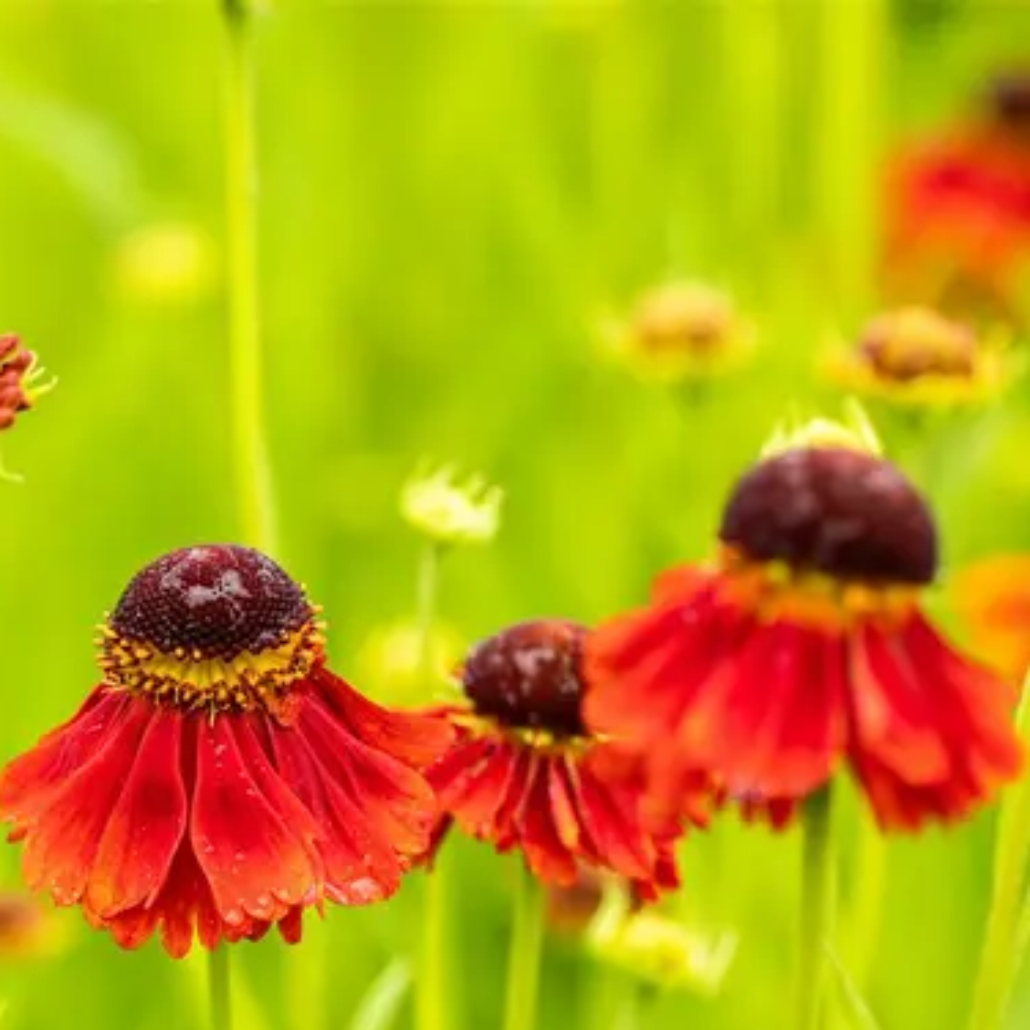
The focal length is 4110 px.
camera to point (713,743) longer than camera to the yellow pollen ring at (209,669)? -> no
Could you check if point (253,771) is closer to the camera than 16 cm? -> no
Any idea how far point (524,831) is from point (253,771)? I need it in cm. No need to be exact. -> I get 3 cm.
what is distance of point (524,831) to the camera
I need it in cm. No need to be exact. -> About 42 cm from the camera.
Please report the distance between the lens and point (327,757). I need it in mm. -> I'd say 409 mm.
